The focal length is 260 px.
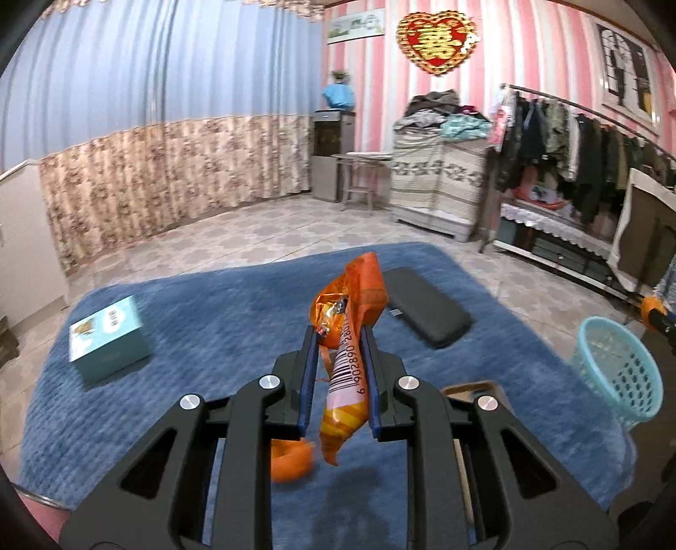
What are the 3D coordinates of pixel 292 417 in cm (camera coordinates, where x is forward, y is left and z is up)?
(6.2, 1.2, -4.0)

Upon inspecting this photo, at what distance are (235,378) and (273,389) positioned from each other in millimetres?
203

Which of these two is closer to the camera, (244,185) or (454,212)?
(454,212)

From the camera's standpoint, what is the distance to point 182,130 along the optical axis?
172.1 cm

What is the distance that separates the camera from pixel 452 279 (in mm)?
410

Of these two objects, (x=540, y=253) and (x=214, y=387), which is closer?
(x=214, y=387)

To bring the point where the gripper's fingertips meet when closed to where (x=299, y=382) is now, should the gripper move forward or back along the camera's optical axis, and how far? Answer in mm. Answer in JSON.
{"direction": "back", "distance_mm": 54}

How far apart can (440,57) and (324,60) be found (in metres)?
1.447

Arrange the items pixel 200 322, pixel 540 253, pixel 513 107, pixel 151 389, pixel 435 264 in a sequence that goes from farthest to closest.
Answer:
pixel 540 253 > pixel 513 107 > pixel 435 264 > pixel 200 322 > pixel 151 389

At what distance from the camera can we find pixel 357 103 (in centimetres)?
249.6

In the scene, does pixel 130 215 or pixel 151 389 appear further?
pixel 130 215

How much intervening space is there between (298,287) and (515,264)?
6.263ft

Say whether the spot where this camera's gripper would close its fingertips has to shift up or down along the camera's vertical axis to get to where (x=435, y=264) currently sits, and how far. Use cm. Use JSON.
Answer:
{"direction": "up", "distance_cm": 4.4}

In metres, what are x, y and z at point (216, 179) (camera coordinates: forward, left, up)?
(2.214, 1.158, 0.859)

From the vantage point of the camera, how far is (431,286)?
369 millimetres

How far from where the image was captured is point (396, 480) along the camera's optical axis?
0.152 meters

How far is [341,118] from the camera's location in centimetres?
241.5

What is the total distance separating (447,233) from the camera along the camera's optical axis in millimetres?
2014

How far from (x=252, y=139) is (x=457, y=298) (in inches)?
101.51

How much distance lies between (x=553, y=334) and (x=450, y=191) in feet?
4.299

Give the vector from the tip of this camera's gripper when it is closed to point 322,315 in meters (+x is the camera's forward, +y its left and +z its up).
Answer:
(-0.014, 0.007, 0.014)

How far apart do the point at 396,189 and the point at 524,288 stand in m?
1.315

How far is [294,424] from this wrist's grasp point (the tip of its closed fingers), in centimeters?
7.2

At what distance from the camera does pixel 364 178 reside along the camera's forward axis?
8.641ft

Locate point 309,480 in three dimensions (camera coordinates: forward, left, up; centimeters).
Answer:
(15.2, 2.2, -16.3)

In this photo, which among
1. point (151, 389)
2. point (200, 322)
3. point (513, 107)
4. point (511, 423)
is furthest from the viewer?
point (513, 107)

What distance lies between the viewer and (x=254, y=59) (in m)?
1.858
